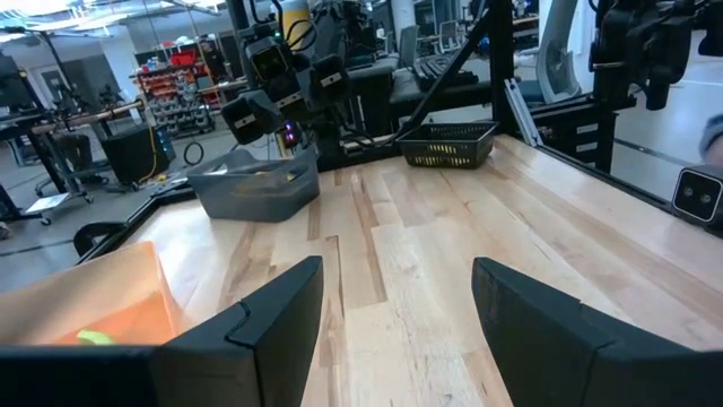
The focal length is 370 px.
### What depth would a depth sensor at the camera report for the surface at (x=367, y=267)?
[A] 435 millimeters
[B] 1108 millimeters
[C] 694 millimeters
[A]

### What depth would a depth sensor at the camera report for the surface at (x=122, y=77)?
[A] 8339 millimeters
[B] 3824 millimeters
[B]

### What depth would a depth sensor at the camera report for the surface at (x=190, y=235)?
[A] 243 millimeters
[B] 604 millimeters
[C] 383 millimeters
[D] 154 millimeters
[B]

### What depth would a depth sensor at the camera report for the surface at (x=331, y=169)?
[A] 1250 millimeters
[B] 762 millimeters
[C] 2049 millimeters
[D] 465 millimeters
[B]

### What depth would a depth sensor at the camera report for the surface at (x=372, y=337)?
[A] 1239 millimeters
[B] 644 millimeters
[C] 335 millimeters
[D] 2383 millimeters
[C]

